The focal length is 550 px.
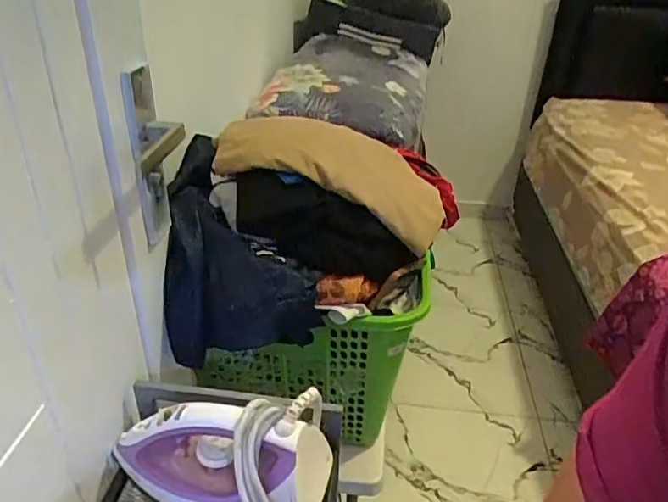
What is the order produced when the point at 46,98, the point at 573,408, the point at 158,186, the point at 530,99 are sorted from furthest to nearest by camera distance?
the point at 530,99, the point at 573,408, the point at 158,186, the point at 46,98

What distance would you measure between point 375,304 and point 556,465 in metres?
0.957

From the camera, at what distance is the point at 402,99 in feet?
4.345

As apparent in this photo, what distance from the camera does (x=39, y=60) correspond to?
1.437ft

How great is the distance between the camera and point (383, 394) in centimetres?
90.1

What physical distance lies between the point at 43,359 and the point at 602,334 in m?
1.150

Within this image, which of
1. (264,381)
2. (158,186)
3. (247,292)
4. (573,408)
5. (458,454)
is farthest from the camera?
(573,408)

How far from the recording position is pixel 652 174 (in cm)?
152.6

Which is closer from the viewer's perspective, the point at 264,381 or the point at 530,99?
the point at 264,381

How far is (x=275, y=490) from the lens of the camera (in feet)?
1.695

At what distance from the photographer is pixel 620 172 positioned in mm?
1527

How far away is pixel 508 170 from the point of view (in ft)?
7.412

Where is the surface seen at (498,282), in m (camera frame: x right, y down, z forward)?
(0.643, 0.125, 2.161)

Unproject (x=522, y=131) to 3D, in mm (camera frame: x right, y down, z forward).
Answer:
(762, -484, 2227)

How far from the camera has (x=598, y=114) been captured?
175.1 cm

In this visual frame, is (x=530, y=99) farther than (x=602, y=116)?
Yes

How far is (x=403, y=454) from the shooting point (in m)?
1.438

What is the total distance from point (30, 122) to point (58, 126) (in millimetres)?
30

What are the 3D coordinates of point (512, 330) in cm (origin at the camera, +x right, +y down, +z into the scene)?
(60.3, 26.8, 186.3)

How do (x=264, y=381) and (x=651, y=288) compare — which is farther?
(x=651, y=288)

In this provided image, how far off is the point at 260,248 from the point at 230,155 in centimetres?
14.4

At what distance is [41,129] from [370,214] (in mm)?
443

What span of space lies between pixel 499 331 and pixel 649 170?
670mm
